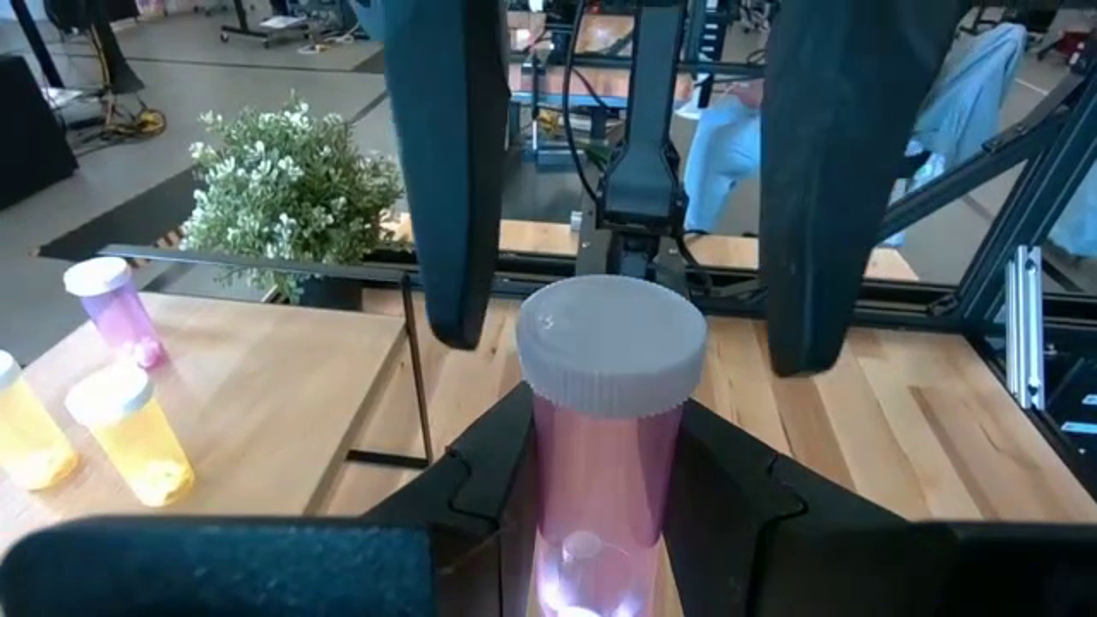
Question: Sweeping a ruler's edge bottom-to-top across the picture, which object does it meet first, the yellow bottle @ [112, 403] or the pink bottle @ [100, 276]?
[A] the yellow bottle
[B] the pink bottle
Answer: [A]

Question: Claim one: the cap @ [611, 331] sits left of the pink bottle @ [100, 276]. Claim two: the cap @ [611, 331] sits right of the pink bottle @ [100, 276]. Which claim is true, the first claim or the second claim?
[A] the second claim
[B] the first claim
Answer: [A]

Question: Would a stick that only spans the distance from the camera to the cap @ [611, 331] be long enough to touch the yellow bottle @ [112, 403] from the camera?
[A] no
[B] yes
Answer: [A]

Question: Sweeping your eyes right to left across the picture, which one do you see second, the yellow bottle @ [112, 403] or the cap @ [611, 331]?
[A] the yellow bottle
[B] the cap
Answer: [A]

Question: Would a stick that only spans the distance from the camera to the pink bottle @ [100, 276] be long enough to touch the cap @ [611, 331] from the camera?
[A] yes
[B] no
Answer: [A]

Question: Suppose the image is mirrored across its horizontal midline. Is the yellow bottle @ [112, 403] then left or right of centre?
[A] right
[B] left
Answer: [B]

